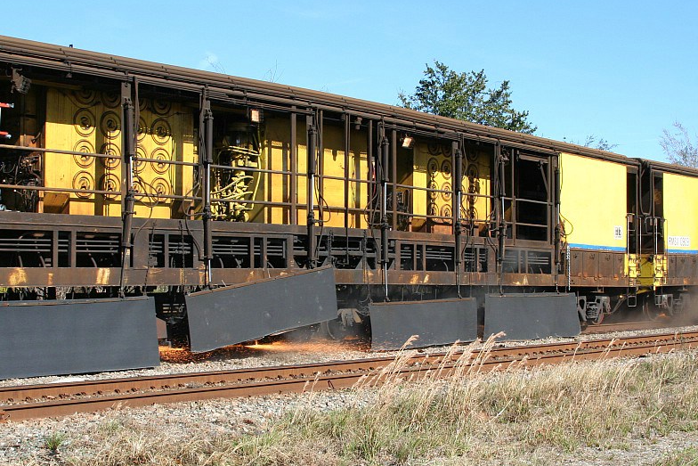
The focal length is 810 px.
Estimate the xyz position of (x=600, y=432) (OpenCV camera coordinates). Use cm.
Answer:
(243, 192, 773)

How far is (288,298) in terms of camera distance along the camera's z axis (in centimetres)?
1227

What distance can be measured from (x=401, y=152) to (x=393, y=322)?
3.88 m

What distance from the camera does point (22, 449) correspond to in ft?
21.2

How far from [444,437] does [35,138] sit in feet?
24.2

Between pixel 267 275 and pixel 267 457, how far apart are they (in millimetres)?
6156

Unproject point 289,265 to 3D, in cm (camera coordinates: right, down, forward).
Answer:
(-92, 50, 1273)

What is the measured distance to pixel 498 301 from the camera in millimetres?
15210

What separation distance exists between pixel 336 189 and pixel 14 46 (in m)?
5.85

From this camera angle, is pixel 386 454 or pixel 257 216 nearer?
pixel 386 454

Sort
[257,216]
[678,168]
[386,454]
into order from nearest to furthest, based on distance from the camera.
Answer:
[386,454], [257,216], [678,168]

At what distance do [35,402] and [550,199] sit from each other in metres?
11.9

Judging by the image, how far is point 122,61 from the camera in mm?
11433

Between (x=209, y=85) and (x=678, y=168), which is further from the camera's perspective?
(x=678, y=168)

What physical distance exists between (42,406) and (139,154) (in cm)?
516

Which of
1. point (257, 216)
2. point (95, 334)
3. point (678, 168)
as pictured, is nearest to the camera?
point (95, 334)

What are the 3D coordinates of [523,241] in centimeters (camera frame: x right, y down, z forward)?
(356, 18, 1654)

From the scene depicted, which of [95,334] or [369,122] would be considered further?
[369,122]

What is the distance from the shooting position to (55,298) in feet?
36.3

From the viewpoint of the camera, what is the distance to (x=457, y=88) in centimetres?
3965

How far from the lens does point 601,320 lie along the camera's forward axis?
61.9ft

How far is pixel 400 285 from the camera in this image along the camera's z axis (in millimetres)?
14256

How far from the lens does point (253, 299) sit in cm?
1194
